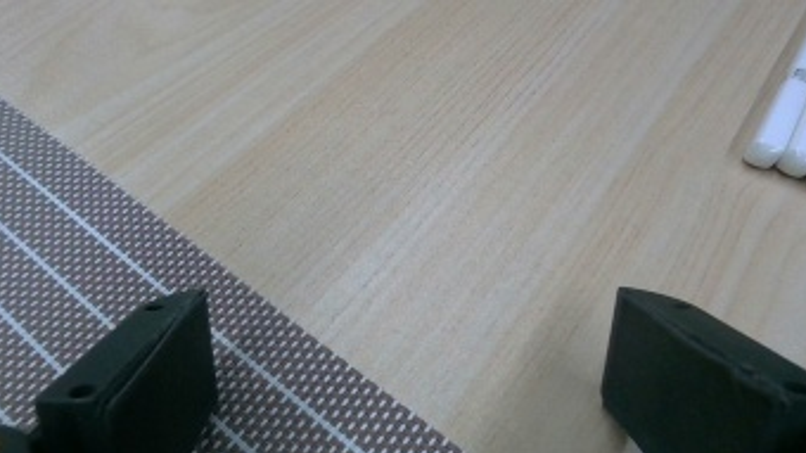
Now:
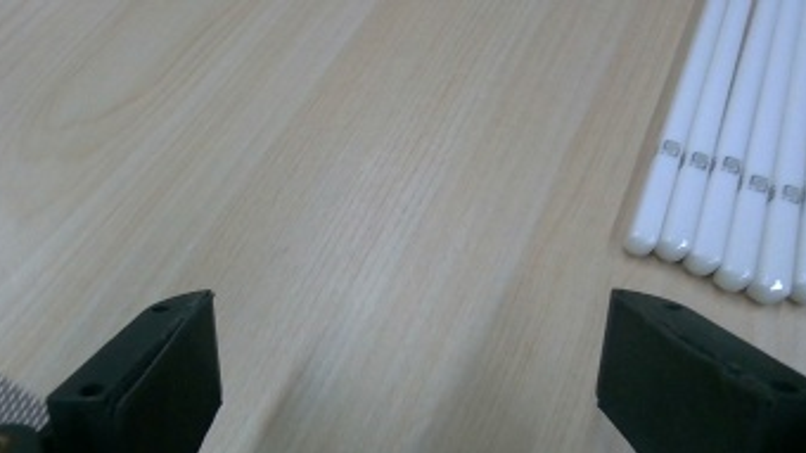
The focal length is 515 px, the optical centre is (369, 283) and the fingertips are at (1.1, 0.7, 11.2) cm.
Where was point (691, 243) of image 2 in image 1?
out of view
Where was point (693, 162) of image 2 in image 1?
out of view
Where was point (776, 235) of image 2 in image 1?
out of view
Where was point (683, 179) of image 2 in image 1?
out of view
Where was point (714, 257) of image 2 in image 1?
out of view
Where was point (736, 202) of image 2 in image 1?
out of view
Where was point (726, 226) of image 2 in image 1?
out of view
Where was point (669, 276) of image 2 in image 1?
[791, 191]
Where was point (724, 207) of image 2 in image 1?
out of view
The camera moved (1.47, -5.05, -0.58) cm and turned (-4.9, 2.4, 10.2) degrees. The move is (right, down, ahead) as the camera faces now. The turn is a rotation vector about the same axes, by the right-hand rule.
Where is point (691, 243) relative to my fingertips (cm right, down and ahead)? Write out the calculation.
Match in image 1: out of view, so can't triangulate
Depth by eye ≈ 13.3 cm
Right of the camera = (x - centre x) · depth / focal length = (691 - 369) · 13.3 / 515 = 8.3 cm
Down from the camera = (y - centre y) · depth / focal length = (243 - 283) · 13.3 / 515 = -1.0 cm
From the fingertips = (right, down, depth) - fingertips = (8.3, -1.0, 13.3) - (1.1, 0.7, 11.2) = (7.2, -1.7, 2.1) cm
Would closing now pinch that exact spot? no
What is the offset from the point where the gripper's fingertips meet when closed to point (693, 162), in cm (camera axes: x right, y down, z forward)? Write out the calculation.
Match in image 1: out of view, so can't triangulate
Depth by eye ≈ 14.3 cm
Right of the camera = (x - centre x) · depth / focal length = (693 - 369) · 14.3 / 515 = 9.0 cm
Down from the camera = (y - centre y) · depth / focal length = (162 - 283) · 14.3 / 515 = -3.4 cm
From the fingertips = (right, down, depth) - fingertips = (9.0, -3.4, 14.3) - (1.1, 0.7, 11.2) = (7.9, -4.1, 3.1) cm
Would closing now pinch that exact spot? no
